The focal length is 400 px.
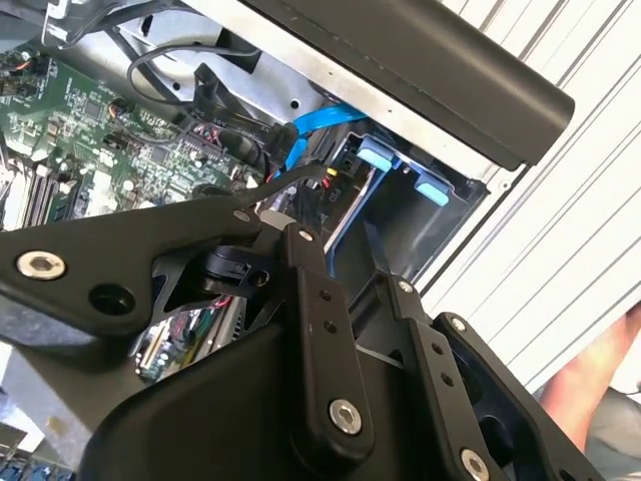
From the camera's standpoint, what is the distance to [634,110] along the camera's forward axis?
31.1 centimetres

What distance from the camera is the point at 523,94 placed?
159 mm

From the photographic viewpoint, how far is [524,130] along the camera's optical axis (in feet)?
0.532

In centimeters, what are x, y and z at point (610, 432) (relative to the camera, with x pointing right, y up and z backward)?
(43.5, -28.9, -58.6)

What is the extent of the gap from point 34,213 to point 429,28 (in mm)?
352

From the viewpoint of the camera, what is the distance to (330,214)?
20.5cm

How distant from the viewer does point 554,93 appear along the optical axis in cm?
16.2

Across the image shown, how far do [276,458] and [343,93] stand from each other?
0.444ft

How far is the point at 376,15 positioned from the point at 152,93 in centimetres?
23.1

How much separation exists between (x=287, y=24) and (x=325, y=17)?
1.4cm

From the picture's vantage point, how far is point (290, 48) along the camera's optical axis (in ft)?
0.500

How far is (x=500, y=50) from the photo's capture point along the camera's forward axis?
15.6 centimetres

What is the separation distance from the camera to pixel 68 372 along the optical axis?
6.4 cm

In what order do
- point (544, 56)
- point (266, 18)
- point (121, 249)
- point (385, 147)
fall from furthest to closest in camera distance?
point (544, 56) → point (385, 147) → point (266, 18) → point (121, 249)

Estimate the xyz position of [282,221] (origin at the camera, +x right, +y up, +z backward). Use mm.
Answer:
(-12, 6, -131)

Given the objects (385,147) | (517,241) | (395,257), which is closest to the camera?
(385,147)

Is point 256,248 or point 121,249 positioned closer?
point 121,249

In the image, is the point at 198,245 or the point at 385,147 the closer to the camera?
the point at 198,245

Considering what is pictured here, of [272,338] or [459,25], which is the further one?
[459,25]

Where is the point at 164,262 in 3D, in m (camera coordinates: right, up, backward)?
(-0.035, -0.005, -0.089)

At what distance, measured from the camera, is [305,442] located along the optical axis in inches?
2.42

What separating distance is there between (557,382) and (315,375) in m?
0.497

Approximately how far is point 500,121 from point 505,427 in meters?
0.118
